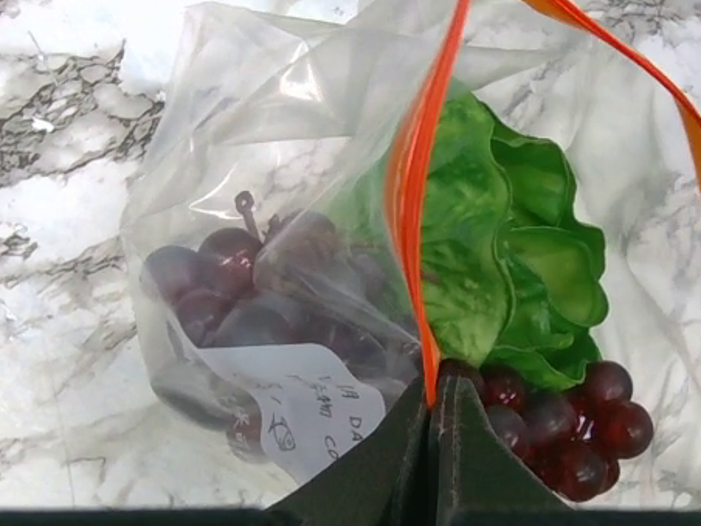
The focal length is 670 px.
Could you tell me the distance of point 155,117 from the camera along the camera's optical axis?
36.4 cm

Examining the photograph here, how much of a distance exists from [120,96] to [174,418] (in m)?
0.160

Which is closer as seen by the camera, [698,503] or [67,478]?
[67,478]

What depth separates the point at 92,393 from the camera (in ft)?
1.097

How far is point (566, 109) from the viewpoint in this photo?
44.0 centimetres

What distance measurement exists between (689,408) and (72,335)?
0.380 metres

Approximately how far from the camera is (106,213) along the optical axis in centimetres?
35.0

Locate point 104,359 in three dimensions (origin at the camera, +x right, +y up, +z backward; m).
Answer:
(-0.114, -0.046, -0.338)

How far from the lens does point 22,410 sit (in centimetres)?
32.5

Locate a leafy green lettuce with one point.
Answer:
(512, 261)

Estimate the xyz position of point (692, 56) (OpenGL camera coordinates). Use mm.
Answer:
(258, 158, -483)

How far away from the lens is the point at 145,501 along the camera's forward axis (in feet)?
1.089

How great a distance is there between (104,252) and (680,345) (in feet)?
1.187

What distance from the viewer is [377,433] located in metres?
0.107

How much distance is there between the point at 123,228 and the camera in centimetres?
34.3

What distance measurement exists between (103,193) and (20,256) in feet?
0.151

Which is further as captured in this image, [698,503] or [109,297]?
[698,503]

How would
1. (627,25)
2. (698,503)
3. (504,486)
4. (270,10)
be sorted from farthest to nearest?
(627,25) > (698,503) > (270,10) > (504,486)
